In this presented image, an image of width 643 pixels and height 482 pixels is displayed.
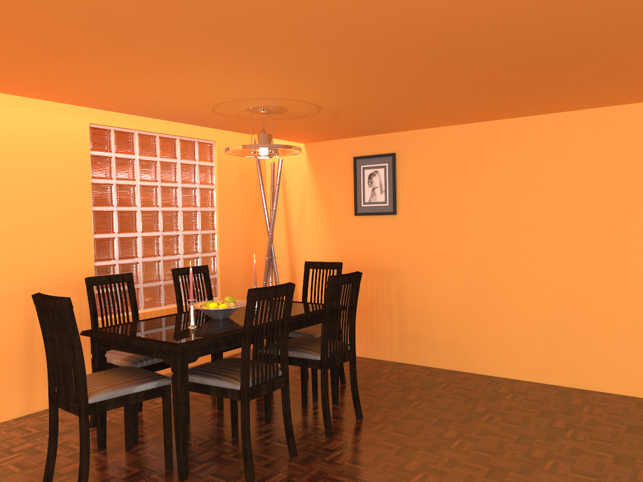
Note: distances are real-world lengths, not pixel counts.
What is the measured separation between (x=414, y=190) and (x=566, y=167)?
3.41ft

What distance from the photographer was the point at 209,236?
14.2 ft

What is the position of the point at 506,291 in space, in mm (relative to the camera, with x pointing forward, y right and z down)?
(3688, 1225, 335)

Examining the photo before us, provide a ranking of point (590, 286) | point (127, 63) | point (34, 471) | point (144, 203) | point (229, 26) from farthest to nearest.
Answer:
point (144, 203)
point (590, 286)
point (34, 471)
point (127, 63)
point (229, 26)

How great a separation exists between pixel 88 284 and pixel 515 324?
2.63 meters

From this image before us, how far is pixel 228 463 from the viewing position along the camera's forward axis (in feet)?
8.15

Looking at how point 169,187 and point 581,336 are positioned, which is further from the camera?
point 169,187

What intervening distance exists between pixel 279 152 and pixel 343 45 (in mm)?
1202

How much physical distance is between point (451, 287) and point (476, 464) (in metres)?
1.64

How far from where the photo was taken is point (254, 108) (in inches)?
123

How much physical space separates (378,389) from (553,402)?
1.02 meters

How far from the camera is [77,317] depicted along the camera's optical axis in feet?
11.2

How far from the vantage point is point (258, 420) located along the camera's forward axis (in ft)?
9.88

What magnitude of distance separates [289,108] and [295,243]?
1.71m

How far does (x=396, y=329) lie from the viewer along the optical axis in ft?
13.7

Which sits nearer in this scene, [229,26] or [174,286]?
[229,26]

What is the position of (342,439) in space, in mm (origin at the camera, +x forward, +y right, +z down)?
(2734, 103, 973)

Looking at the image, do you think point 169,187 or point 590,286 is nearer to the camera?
point 590,286

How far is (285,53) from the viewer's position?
83.3 inches

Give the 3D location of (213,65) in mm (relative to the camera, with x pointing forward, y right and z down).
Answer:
(2264, -438, -714)

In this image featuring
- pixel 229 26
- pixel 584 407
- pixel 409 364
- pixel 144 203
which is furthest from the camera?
pixel 409 364

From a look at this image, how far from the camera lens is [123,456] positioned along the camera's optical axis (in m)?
2.58

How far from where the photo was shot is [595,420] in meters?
2.91
